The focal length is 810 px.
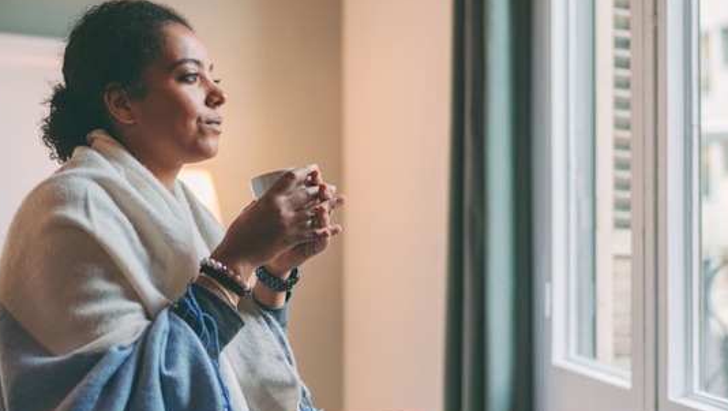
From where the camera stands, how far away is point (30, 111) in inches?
104

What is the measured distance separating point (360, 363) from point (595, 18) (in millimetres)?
1588

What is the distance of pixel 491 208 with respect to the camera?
1929 mm

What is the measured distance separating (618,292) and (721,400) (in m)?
0.37

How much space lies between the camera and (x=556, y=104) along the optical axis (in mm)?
1942

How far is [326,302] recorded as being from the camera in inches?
122

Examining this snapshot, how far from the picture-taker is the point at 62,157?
1.24m

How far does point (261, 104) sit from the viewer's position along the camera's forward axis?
119 inches

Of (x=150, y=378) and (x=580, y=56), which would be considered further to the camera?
(x=580, y=56)

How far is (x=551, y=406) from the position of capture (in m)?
1.92

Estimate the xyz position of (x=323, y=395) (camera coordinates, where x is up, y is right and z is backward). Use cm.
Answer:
(-73, -15, -310)

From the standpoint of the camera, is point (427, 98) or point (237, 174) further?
point (237, 174)

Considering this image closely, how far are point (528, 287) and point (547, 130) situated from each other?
0.38 m

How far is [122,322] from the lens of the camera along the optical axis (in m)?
0.95

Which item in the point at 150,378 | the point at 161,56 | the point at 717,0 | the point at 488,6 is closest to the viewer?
the point at 150,378

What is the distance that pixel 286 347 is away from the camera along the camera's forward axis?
1290 mm

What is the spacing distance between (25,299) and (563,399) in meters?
1.30

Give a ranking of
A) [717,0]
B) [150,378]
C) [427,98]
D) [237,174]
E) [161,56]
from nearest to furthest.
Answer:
[150,378] < [161,56] < [717,0] < [427,98] < [237,174]

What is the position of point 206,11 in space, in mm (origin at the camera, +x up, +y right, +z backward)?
(705, -574, -2951)

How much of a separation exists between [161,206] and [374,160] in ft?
5.88

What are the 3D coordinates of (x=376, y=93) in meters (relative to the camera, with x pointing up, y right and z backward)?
(0.39, 0.05, -2.85)

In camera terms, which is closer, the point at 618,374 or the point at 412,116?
the point at 618,374

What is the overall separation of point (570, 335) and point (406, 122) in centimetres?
96
